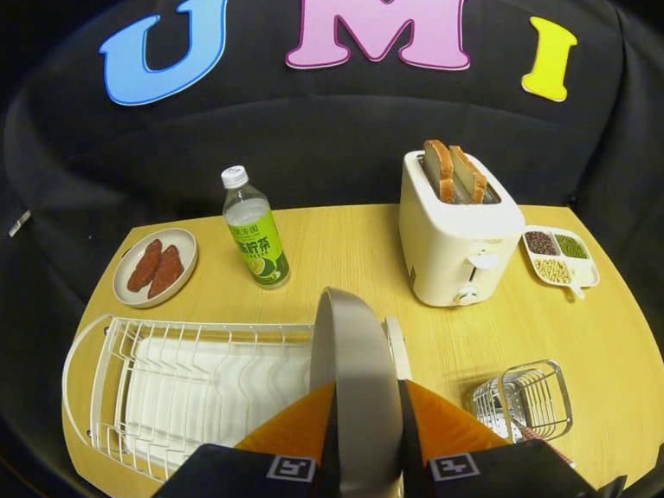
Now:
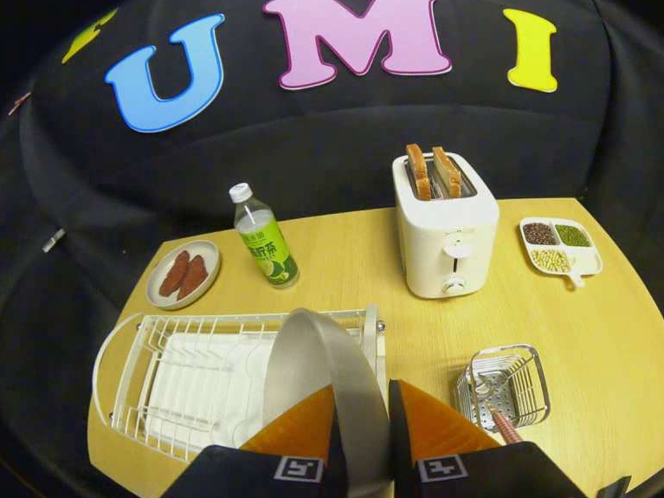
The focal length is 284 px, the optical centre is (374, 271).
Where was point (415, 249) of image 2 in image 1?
[433, 255]
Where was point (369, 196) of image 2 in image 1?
[365, 189]
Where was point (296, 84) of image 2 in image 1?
[304, 63]
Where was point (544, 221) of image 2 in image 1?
[544, 230]
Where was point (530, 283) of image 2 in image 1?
[533, 293]
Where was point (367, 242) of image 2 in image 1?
[366, 242]
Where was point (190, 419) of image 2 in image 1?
[176, 438]
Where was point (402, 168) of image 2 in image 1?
[417, 164]
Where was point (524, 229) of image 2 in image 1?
[526, 237]
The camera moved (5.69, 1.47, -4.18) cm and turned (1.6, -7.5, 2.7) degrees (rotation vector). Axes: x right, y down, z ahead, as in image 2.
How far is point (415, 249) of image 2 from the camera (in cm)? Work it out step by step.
Same point in image 1: (433, 255)
Lens distortion: small
Corrected for the turn = (433, 255) rotated by (-1.6, 7.5, -2.7) degrees = (472, 259)
Parallax in x = 472 - 415 = 57 px
Pixels from centre = 472 - 374 = 98 px
Depth = (focal length · move right - pixels from centre · move ahead) / parallax = (284 · 5.69 - 98 · (-4.18)) / 57 = (1615.96 - (-409.64)) / 57 = 2025.6 / 57 = 35.5 cm
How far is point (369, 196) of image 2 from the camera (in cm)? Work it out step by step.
Same point in image 1: (365, 189)
Lens distortion: too large to triangulate
Estimated depth ≈ 64.9 cm
